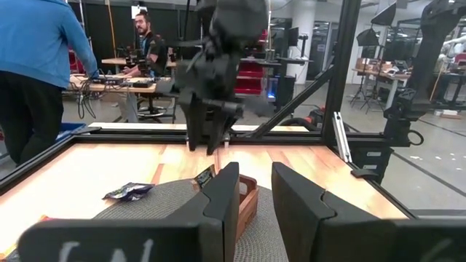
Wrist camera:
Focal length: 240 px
What vertical jog, in the gripper's frame, puts the fingertips in line with the tray at (x=246, y=198)?
[1] 163 millimeters down
[2] 163 millimeters up
1
